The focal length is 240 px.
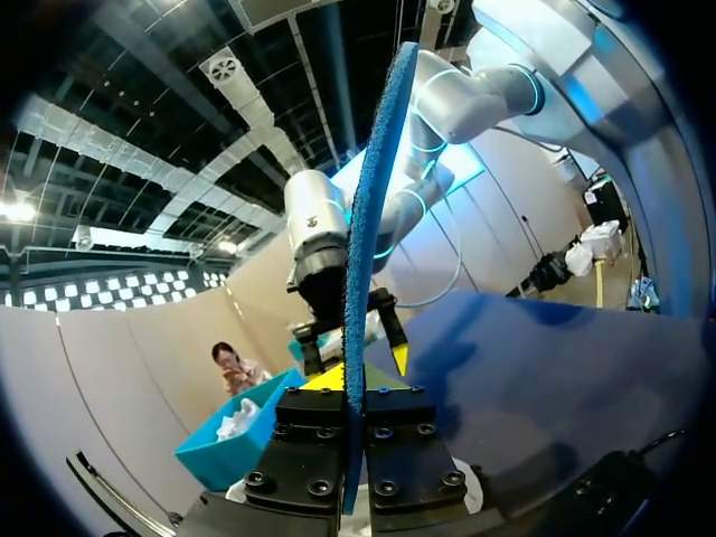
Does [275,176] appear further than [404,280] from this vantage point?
Yes

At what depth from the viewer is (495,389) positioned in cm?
29.9

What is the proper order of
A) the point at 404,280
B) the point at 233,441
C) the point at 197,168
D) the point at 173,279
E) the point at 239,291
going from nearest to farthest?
the point at 233,441
the point at 404,280
the point at 239,291
the point at 197,168
the point at 173,279

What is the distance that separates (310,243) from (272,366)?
260.3 cm

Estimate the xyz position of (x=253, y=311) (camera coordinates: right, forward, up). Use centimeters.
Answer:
(-117.0, 250.9, -43.0)

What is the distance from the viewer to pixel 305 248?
0.317 m

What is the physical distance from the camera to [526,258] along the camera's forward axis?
1.934m

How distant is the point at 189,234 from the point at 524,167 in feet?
24.853

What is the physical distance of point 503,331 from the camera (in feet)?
1.425

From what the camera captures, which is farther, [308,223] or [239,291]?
[239,291]

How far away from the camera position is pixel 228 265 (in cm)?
772.6

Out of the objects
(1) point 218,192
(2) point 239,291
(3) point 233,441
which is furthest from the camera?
(1) point 218,192

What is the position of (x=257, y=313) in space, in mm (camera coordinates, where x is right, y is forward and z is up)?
(-1108, 2496, -452)

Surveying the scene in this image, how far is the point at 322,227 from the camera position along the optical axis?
323 millimetres

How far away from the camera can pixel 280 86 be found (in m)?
3.256

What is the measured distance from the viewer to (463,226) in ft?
6.660

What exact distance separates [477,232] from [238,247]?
7394 millimetres

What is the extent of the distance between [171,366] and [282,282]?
1.441m

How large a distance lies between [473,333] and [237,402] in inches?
30.61

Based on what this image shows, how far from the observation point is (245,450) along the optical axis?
31.4 cm

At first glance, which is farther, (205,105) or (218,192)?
(218,192)

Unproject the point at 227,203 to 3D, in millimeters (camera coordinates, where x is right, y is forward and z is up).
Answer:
(-3308, 5284, 1829)

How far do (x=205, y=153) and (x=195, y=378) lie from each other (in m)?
4.191
